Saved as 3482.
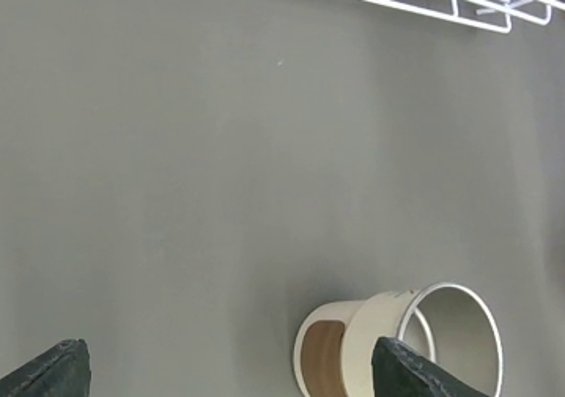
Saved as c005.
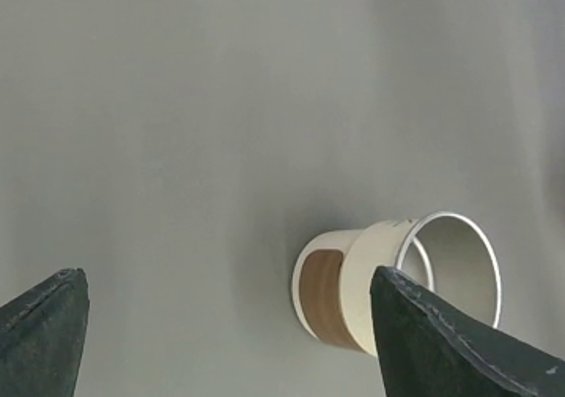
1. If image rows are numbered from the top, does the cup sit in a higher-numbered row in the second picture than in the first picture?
No.
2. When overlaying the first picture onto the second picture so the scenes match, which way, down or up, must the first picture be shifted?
Up.
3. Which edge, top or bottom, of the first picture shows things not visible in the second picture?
Top.
